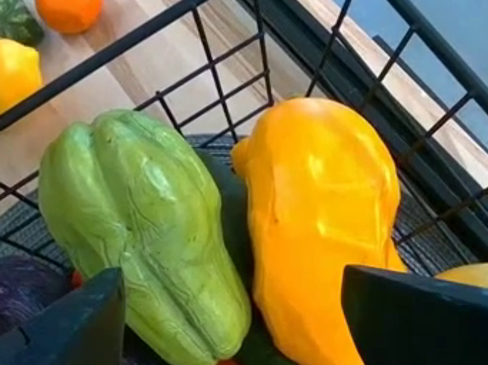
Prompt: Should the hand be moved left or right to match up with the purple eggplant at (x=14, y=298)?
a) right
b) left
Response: b)

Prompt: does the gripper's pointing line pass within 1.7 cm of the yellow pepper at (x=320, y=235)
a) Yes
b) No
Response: b)

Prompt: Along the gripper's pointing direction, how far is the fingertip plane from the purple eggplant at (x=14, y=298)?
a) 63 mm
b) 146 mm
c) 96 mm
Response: a)

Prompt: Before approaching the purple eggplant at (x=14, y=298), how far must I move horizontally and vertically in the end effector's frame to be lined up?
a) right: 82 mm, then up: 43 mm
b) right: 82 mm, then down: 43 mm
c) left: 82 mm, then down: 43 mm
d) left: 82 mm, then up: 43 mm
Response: c)

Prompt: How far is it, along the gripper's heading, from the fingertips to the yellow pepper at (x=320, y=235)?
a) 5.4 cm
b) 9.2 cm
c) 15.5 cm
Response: a)

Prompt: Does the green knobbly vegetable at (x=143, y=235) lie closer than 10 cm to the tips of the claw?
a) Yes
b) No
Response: a)

